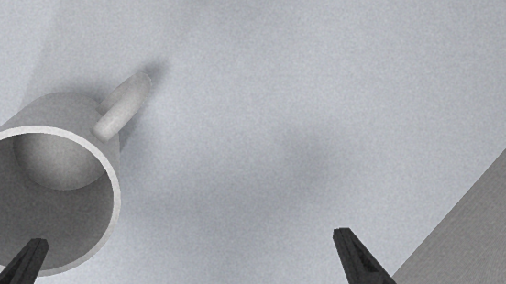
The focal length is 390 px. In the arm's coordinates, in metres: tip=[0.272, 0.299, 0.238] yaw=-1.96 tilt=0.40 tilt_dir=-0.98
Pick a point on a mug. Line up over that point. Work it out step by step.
Mug: at (46, 180)
Where the gripper would land: (153, 135)
Gap right in the image ≈ -0.072 m
Gap up in the image ≈ -0.022 m
Image right, in the arm's axes = (cos(yaw), sin(yaw)) = (cos(-1.96), sin(-1.96)) = (-0.379, -0.925)
Image up, in the arm's axes = (-sin(yaw), cos(yaw)) = (0.925, -0.379)
Move = gap right * image right + gap up * image up = -0.072 * (-0.379, -0.925) + (-0.022) * (0.925, -0.379) = (0.007, 0.075) m
Goal = tip + move = (0.272, 0.299) + (0.007, 0.075) = (0.279, 0.374) m
Length of the move = sqrt(0.007^2 + 0.075^2) = 0.075 m
Lined up before moving (within 0.02 m)? 0.075 >= 0.02, so no
